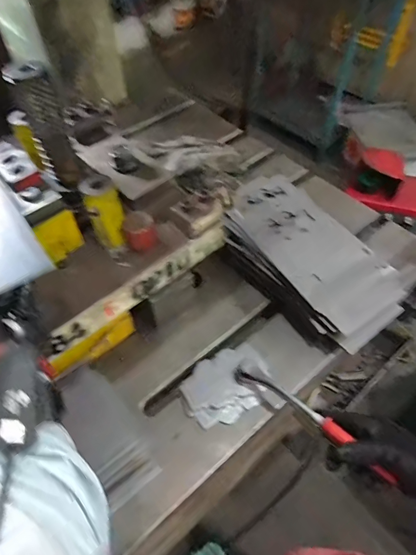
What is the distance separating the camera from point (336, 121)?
2569mm

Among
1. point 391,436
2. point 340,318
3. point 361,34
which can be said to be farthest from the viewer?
point 361,34

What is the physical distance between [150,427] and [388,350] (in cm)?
59.7

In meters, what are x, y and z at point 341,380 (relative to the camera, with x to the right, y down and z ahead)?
(0.286, 0.220, 0.823)

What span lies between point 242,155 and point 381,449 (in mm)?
664

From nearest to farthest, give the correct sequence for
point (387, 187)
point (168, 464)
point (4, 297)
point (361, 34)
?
point (4, 297) → point (168, 464) → point (387, 187) → point (361, 34)

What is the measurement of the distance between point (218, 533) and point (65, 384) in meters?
0.940

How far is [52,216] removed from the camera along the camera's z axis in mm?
469

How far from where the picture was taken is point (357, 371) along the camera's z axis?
2.736ft

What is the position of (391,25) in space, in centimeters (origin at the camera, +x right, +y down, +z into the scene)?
(105.8, -145.6, 221.8)

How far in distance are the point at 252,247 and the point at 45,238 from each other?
0.306 m

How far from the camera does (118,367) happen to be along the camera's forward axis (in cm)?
55.5

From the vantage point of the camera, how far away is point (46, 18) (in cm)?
76.9

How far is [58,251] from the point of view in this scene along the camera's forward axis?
1.657 feet

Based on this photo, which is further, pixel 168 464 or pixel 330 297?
pixel 330 297

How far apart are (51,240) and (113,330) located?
14.9cm

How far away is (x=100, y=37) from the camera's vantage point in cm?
86.8

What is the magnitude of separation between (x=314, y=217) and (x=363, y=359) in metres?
0.391

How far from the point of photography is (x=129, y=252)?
522mm

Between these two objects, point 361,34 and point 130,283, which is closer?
point 130,283

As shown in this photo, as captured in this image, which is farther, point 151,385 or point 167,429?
point 151,385

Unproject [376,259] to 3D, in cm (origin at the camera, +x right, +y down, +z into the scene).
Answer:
(26.1, -2.7, 59.5)

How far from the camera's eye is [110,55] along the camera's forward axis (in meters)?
0.913
